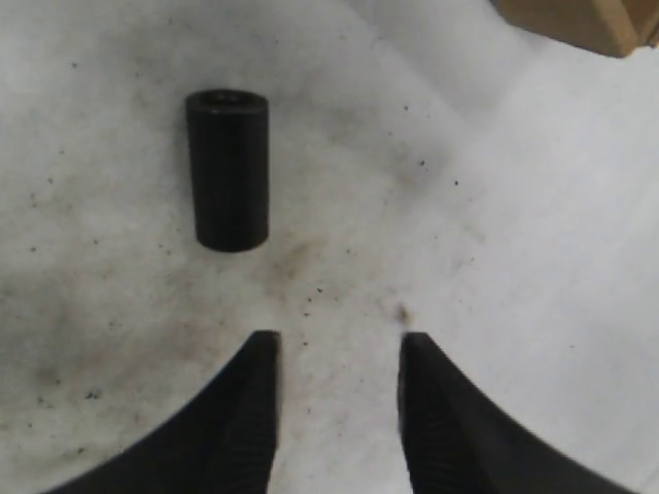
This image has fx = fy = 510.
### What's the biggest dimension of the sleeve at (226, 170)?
4 centimeters.

